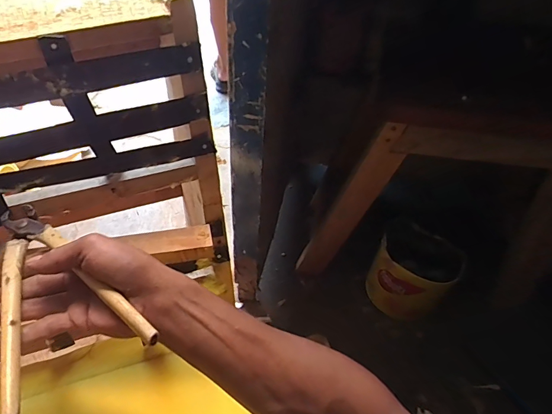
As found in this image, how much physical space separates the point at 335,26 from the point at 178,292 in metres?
0.69

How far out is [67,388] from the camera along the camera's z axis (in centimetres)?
45.3

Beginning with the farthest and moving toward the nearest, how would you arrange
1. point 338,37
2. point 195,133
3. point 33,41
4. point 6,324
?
point 338,37
point 195,133
point 33,41
point 6,324

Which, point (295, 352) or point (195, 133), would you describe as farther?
point (195, 133)

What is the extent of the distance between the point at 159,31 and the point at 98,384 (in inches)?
16.26

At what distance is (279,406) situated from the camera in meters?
0.34

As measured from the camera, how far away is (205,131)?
0.44m

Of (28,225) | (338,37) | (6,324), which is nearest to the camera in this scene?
(6,324)

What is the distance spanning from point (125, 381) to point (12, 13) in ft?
1.38

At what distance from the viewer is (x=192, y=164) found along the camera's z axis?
1.492ft

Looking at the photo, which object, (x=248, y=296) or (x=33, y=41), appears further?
(x=248, y=296)

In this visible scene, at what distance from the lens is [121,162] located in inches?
16.51

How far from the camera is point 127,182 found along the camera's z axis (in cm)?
43.3

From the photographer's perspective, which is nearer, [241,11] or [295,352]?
[295,352]

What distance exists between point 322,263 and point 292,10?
0.53m

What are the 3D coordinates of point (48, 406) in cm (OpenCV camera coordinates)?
(-27.0, 23.8, 43.1)

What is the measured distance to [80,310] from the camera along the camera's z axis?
1.064 feet

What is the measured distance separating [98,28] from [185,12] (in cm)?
8.2

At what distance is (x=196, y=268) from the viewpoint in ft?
1.73

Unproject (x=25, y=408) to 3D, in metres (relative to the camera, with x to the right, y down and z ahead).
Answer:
(-0.298, 0.241, 0.426)

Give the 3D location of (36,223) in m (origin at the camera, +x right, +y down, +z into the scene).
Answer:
(-0.241, 0.016, 0.368)

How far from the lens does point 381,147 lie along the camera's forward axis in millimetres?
653

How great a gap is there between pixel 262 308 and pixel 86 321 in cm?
58.4
